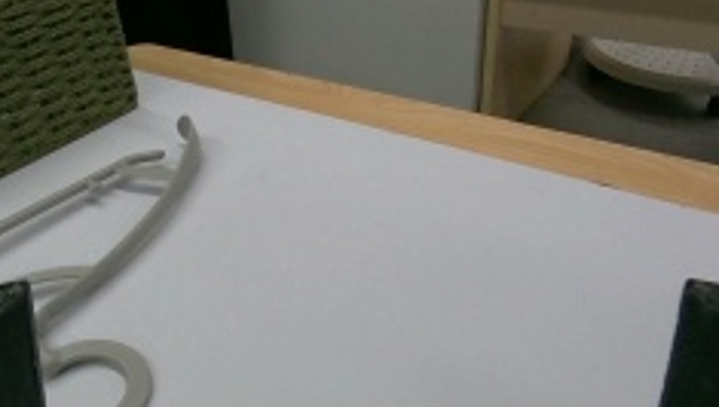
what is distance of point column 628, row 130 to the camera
177.1 cm.
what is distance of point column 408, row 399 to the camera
29.5 cm.
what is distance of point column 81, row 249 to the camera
39.7 cm.
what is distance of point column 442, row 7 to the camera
156.7 cm.
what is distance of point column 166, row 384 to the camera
30.3 cm.
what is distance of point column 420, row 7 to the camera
158.9 cm.
